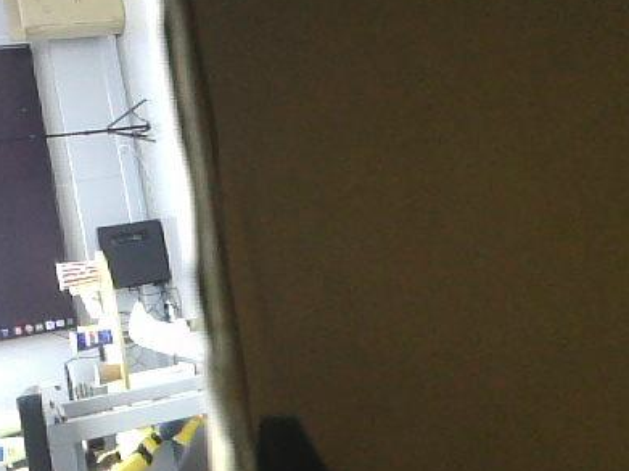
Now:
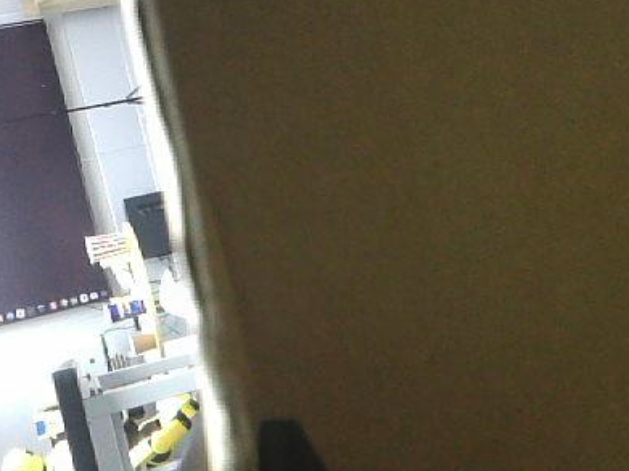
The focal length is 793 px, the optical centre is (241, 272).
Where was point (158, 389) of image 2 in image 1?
[120, 421]
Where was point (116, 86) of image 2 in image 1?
[96, 115]
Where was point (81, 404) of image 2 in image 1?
[44, 431]
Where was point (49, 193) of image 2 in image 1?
[22, 217]
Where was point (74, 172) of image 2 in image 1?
[49, 197]
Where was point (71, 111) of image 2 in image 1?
[50, 137]
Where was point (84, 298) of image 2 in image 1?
[50, 325]
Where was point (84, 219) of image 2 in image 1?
[55, 245]
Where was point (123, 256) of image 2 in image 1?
[93, 284]
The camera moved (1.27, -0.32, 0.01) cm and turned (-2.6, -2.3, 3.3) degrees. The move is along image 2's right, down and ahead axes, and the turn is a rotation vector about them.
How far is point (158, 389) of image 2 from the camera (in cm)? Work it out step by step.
Same point in image 1: (120, 421)
Lens distortion: small
With the camera's turn undone = (120, 421) rotated by (2.6, 2.3, -3.3) degrees = (161, 389)
Disparity in x = 161 - 158 = 3 px, too small to triangulate
Depth by eye ≈ 173.6 cm
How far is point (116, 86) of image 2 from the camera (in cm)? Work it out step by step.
Same point in image 1: (96, 115)
Lens distortion: small
With the camera's turn undone = (96, 115) rotated by (2.6, 2.3, -3.3) degrees = (118, 86)
Disparity in x = 118 - 116 = 2 px, too small to triangulate
Depth by eye ≈ 453.2 cm
